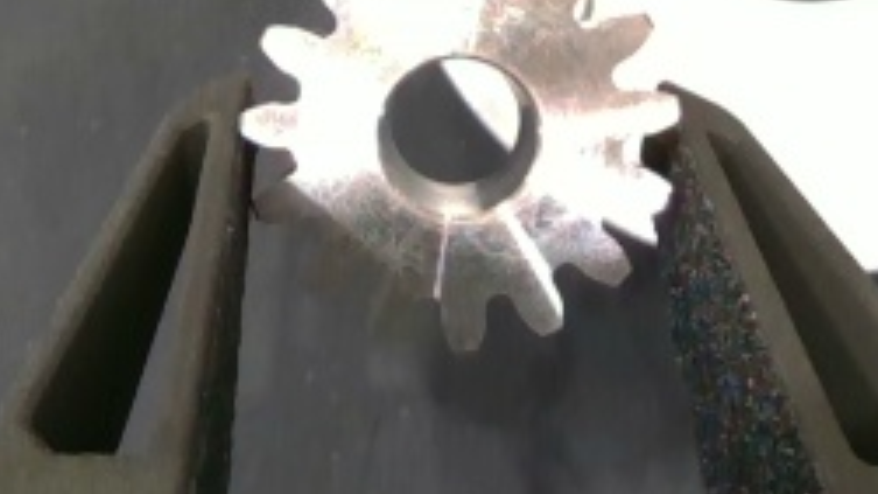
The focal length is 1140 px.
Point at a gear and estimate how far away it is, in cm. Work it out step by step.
Location: (480, 239)
Edges: (337, 24), (653, 244)
Apparent size = sqrt((653 - 337)^2 + (244 - 24)^2) = 385 px
Real size: about 3.7 cm
Depth = focal length * real size / apparent size = 1140 * 3.7 / 385 = 11.0 cm
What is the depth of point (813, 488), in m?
0.077
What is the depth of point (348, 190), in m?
0.109
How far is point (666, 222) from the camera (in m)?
0.112
